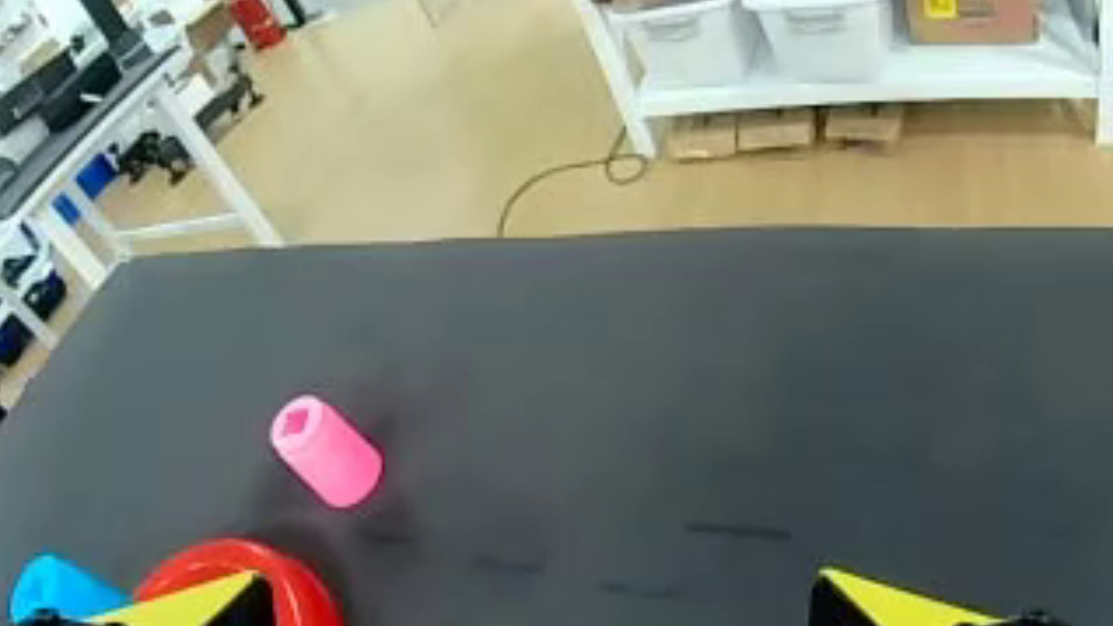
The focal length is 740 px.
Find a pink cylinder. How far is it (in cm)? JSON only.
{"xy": [309, 435], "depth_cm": 35.4}
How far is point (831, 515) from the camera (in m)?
0.284
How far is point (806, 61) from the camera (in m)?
1.376
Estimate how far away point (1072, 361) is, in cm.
27.9
